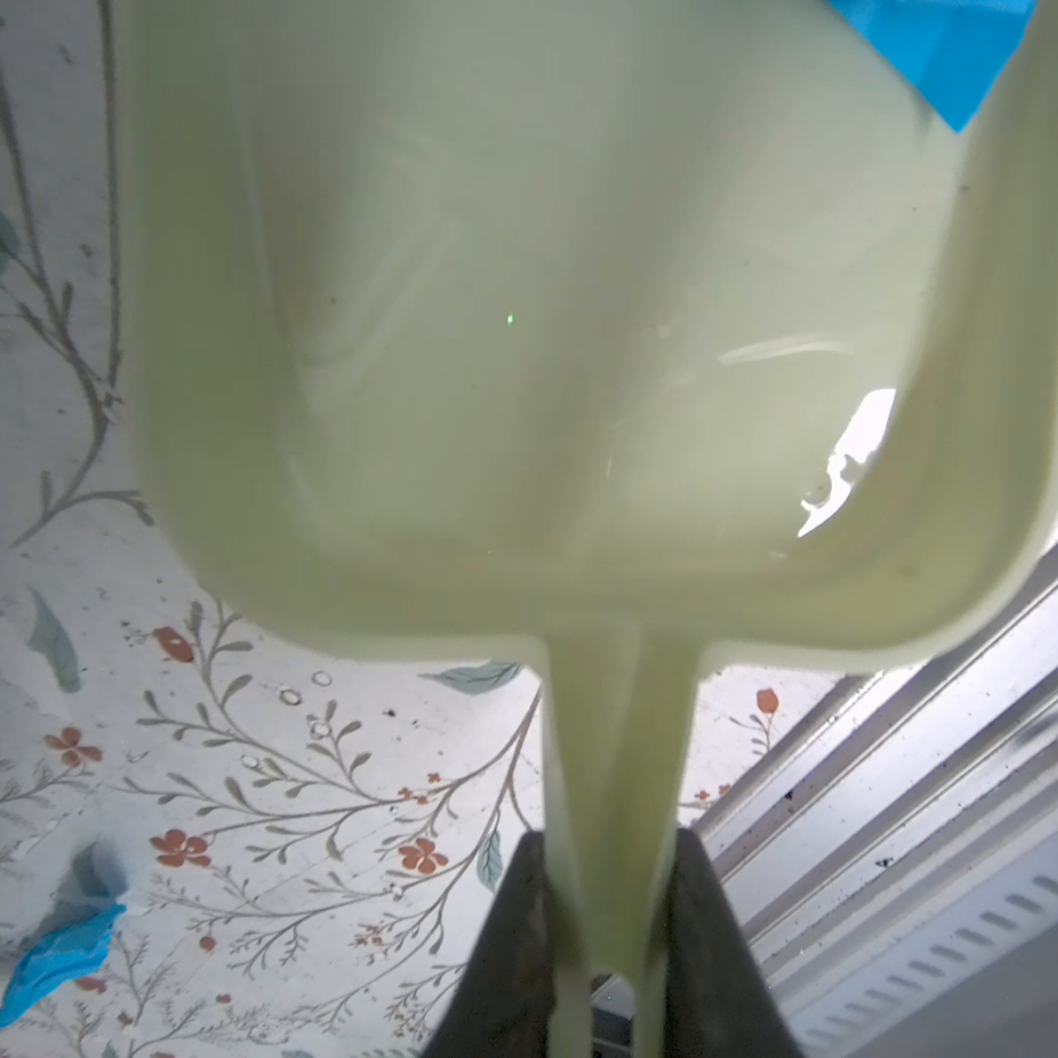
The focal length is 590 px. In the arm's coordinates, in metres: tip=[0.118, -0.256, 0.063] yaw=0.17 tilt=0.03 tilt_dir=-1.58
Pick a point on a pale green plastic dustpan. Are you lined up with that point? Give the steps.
Pale green plastic dustpan: pixel (601, 328)
Where the gripper would land: (603, 616)
Offset right in the image ≈ 0.000 m
Offset up in the image ≈ 0.068 m
Image right, in the arm's axes = (cos(yaw), sin(yaw)) = (cos(0.17), sin(0.17)) = (0.986, 0.169)
Image up, in the arm's axes = (-sin(yaw), cos(yaw)) = (-0.169, 0.986)
Move = offset right * image right + offset up * image up = 0.000 * (0.986, 0.169) + 0.068 * (-0.169, 0.986) = (-0.011, 0.067) m
New position = tip + move = (0.118, -0.256) + (-0.011, 0.067) = (0.107, -0.189) m
Length of the move = sqrt((-0.011)^2 + 0.067^2) = 0.068 m
Lined up (within 0.02 m)? 0.068 >= 0.02, so no
